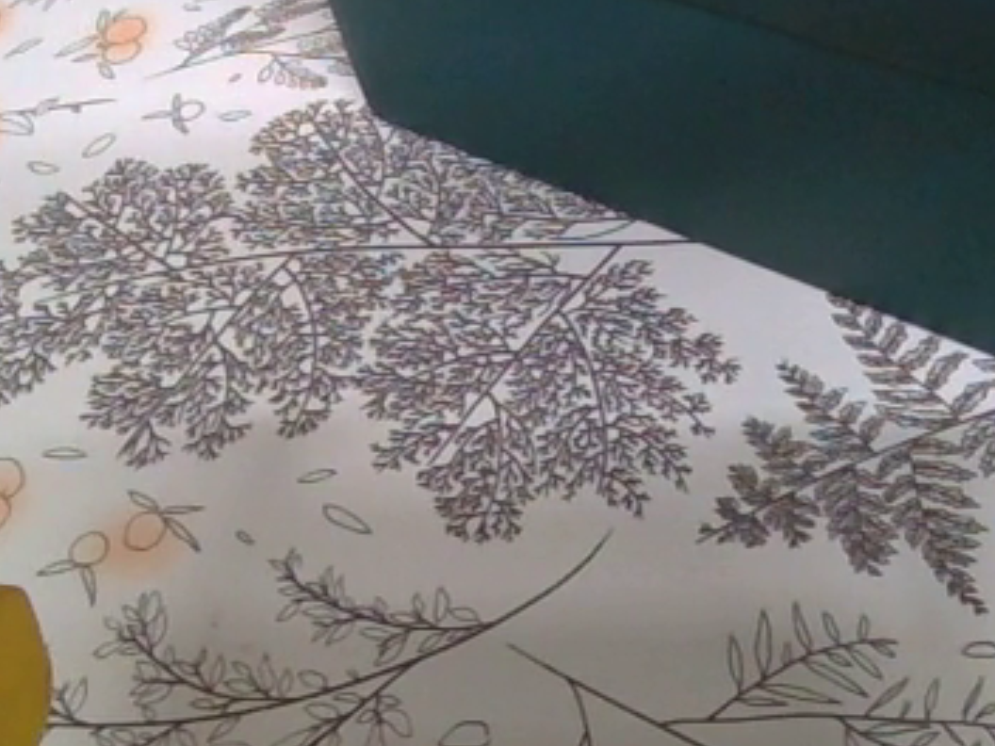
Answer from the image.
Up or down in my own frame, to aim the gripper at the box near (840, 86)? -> up
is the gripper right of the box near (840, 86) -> no
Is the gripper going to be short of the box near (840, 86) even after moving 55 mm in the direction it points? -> yes
